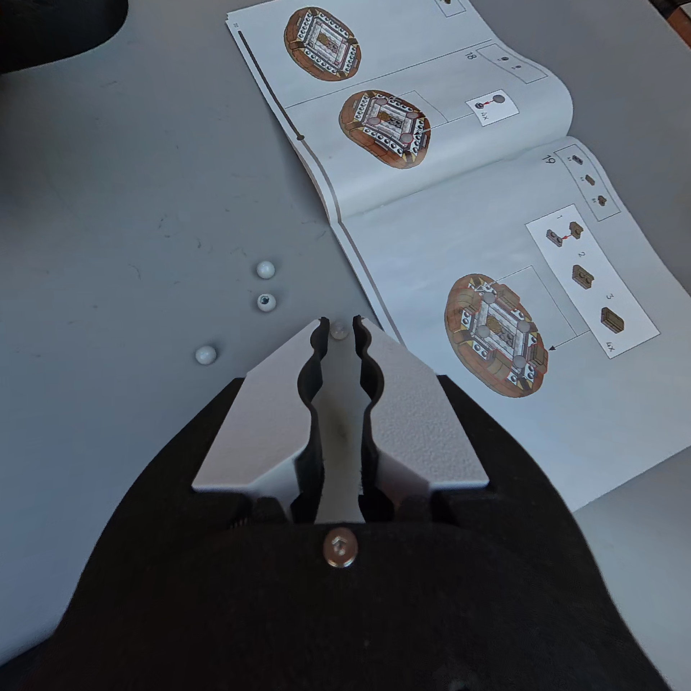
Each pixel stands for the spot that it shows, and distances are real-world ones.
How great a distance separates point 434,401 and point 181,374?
13.5 centimetres

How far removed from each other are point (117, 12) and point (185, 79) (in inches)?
2.83

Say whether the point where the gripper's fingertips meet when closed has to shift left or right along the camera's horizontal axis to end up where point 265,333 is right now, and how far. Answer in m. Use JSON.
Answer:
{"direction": "left", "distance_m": 0.044}

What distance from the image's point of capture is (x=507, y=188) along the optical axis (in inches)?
7.28

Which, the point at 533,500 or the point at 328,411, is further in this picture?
the point at 328,411

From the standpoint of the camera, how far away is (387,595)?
4.5 cm

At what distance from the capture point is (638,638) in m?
0.134

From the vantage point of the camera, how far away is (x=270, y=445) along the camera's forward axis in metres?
0.072

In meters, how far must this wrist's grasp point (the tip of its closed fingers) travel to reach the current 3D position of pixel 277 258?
0.058

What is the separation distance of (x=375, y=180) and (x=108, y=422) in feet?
0.646

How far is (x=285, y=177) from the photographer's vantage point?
185mm

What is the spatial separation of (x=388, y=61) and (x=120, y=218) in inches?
8.28

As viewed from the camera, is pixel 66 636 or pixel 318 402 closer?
pixel 66 636

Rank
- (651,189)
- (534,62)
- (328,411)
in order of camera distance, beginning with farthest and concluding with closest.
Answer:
(534,62), (651,189), (328,411)

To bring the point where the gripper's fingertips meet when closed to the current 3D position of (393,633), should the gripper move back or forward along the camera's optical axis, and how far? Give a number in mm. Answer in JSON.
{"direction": "back", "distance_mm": 112}

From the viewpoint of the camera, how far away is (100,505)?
0.464 feet

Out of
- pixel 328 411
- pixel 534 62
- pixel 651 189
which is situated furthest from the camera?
pixel 534 62

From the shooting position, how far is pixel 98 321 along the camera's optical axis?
16.2 centimetres

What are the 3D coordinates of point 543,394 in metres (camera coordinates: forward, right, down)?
(0.158, 0.108, 0.027)

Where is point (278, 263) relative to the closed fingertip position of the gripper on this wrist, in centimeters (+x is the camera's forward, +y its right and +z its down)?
(1.9, -3.9, -3.5)

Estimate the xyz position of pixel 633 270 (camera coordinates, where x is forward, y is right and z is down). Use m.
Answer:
(0.176, 0.175, -0.045)

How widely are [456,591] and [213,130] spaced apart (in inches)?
10.01

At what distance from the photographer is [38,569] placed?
0.135 m

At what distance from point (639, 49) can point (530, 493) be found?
34.7 cm

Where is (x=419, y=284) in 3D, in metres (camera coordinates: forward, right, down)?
(0.170, 0.044, -0.036)

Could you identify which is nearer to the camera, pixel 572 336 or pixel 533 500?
pixel 533 500

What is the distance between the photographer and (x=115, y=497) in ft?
0.467
